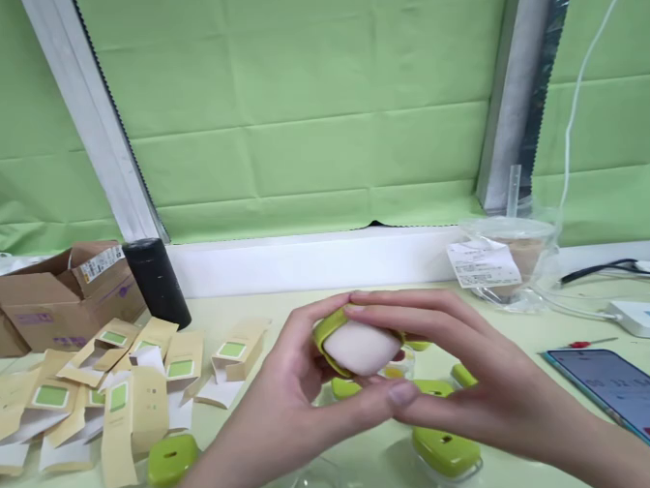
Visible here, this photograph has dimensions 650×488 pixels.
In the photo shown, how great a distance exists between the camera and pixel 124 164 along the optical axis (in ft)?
1.76

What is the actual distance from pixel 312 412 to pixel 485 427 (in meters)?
0.08

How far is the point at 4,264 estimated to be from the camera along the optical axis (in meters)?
0.48

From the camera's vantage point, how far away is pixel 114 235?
0.67 m

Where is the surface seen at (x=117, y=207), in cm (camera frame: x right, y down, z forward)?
(-43.9, -10.2, 57.8)

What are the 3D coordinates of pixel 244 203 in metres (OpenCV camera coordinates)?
(-0.180, -0.120, 0.655)

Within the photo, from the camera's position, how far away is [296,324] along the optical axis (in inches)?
7.35

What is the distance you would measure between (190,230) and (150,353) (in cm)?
38.3

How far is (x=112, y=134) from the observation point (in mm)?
507

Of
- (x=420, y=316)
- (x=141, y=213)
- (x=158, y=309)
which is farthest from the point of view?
(x=141, y=213)

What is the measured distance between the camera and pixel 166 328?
475 millimetres

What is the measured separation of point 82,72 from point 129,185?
262 mm

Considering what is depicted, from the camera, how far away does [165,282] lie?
19.10 inches

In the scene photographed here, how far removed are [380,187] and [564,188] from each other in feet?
0.98

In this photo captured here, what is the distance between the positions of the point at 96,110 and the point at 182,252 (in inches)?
15.10

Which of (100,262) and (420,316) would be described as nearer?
(420,316)

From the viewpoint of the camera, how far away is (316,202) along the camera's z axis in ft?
2.25

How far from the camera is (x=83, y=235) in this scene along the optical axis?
2.159 feet

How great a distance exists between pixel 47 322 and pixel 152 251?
0.794ft

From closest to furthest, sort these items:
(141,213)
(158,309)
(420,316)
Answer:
(420,316), (158,309), (141,213)

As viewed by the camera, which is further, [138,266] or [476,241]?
[476,241]

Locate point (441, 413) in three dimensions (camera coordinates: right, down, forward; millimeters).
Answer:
(54, 110, 171)
